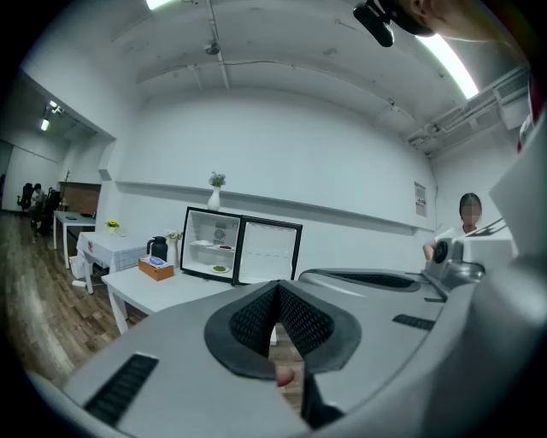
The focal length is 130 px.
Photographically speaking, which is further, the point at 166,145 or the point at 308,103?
the point at 308,103

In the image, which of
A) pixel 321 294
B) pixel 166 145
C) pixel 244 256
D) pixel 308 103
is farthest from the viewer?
pixel 308 103

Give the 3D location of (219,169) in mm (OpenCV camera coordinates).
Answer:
(-609, -522, 1287)

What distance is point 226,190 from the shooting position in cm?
127.5

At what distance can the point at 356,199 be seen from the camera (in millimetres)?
1364

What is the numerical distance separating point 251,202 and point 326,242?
0.944m

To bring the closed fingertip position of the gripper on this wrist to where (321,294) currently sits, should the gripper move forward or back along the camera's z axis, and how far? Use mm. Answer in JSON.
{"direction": "back", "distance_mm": 22}

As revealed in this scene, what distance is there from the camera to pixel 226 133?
4.330ft

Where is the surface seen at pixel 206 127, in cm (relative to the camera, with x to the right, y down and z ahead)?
(-86.7, -114.2, 131.1)

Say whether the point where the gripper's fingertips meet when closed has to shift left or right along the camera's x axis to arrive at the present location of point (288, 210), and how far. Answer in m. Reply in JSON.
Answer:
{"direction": "right", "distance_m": 0.131}

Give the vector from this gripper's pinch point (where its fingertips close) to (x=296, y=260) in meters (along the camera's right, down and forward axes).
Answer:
(0.133, 0.238, 0.742)

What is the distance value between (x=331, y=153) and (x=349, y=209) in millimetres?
696

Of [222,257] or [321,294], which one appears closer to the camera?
[321,294]

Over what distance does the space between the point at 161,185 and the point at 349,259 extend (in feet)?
8.094

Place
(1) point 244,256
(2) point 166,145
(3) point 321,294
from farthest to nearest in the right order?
(2) point 166,145, (1) point 244,256, (3) point 321,294

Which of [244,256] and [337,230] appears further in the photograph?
[337,230]

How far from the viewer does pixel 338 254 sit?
138.4 cm

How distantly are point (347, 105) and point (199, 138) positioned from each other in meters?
2.148

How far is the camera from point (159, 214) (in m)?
1.342

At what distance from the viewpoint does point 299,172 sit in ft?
4.384

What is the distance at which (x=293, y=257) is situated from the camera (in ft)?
2.790

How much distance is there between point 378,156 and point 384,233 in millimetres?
1085

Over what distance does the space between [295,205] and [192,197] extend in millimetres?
1216

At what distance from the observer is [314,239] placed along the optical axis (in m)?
1.375

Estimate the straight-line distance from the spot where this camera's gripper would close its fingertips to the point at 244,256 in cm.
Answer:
75.3

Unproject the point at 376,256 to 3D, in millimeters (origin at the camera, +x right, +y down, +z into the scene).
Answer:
(1339, 509, 1425)

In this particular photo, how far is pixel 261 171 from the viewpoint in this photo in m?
1.311
